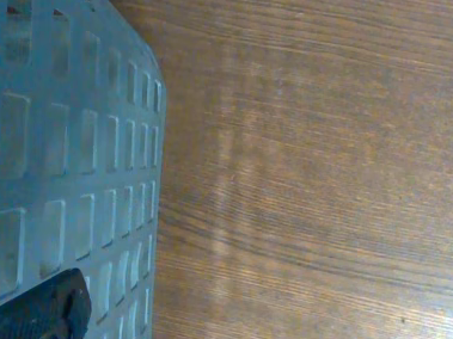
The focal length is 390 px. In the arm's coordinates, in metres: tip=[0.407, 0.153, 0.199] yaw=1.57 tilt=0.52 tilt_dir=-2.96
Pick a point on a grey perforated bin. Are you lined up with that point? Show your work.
Grey perforated bin: at (32, 92)
Spot straight below the gripper: (309, 208)
Error right in the image ~ -0.086 m
Error up in the image ~ 0.054 m
Image right, in the arm's axes = (cos(yaw), sin(yaw)) = (cos(1.57), sin(1.57)) = (0.001, 1.000)
Image up, in the arm's axes = (-sin(yaw), cos(yaw)) = (-1.000, 0.001)
Move = error right * image right + error up * image up = -0.086 * (0.001, 1.000) + 0.054 * (-1.000, 0.001) = (-0.054, -0.086) m
New position = tip + move = (0.407, 0.153) + (-0.054, -0.086) = (0.353, 0.067) m
Length of the move = sqrt((-0.054)**2 + (-0.086)**2) = 0.102 m
Lined up (within 0.02 m)? 0.102 >= 0.02, so no
